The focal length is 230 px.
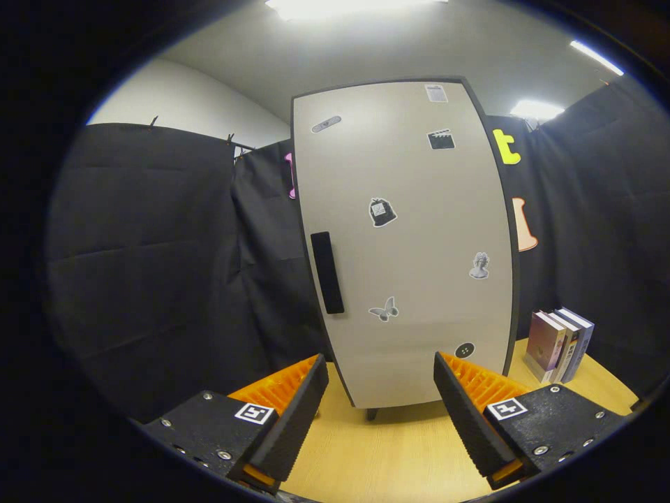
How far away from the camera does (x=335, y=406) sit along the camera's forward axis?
56.5 cm

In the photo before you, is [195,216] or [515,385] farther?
[195,216]

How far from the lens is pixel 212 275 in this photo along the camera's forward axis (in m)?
1.001

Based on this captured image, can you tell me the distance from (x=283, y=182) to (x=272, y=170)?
133 millimetres

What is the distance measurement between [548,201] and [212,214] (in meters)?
1.663

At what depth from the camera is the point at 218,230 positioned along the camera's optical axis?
1.075m

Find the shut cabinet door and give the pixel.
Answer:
(411, 237)

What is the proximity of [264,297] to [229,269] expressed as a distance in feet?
0.814

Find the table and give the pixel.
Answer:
(390, 454)

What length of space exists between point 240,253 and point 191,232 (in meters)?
0.307

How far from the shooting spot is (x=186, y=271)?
89.2 cm

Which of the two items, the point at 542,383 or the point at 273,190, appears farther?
the point at 273,190

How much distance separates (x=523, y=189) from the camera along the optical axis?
0.749 m

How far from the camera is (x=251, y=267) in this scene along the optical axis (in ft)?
3.731

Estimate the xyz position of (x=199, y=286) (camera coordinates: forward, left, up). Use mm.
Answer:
(928, 648, -174)

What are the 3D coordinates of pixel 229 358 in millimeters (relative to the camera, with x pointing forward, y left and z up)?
(926, 552, -574)

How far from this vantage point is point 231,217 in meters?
1.160

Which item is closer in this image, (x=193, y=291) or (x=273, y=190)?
(x=193, y=291)

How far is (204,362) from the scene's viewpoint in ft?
2.703
